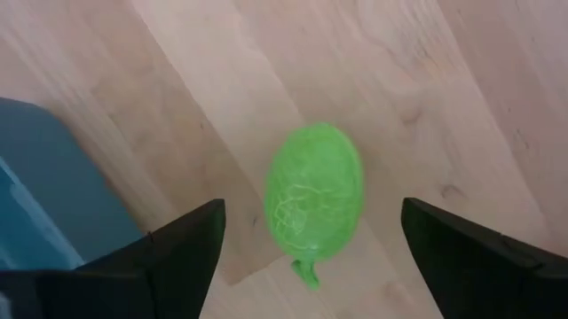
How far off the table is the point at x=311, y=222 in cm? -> 4.7
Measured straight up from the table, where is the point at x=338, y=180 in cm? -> 4.2
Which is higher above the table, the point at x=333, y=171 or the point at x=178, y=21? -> point at x=333, y=171
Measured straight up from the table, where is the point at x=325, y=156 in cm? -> 3.9
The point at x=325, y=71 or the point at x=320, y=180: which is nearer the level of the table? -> point at x=325, y=71
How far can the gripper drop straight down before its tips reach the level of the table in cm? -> 6.1
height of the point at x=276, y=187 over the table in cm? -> 4.1
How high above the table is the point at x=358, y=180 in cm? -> 3.9
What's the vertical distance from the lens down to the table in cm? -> 16.5
